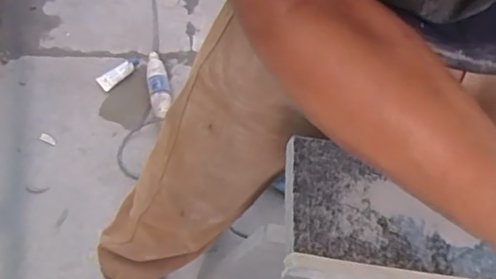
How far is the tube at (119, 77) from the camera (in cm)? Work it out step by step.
Opposite edges: (99, 86), (139, 62)
Actual size ≈ 11.5 cm
Apparent size = √((139 - 99)² + (86 - 62)²) = 47 px
Focal length ≈ 540 px
Depth = focal length · actual size / apparent size = 540 · 11.5 / 47 = 132.1 cm
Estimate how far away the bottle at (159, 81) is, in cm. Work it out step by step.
Opposite edges: (151, 51), (163, 119)
Actual size ≈ 16.5 cm
Apparent size = √((163 - 151)² + (119 - 51)²) = 69 px
Depth = focal length · actual size / apparent size = 540 · 16.5 / 69 = 129.1 cm
